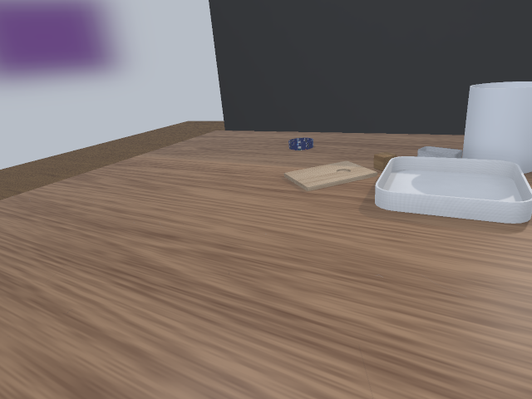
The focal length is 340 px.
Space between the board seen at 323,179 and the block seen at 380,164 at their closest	2.6 cm
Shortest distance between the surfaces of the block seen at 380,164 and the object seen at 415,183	1.1 cm
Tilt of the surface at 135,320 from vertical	90°
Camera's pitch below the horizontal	21°
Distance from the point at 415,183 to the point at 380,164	10.3 cm
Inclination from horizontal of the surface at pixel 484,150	89°
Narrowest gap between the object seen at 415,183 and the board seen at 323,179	2.0 cm
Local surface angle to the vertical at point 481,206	0°
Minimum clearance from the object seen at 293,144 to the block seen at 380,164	24.5 cm
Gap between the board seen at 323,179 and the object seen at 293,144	18.2 cm
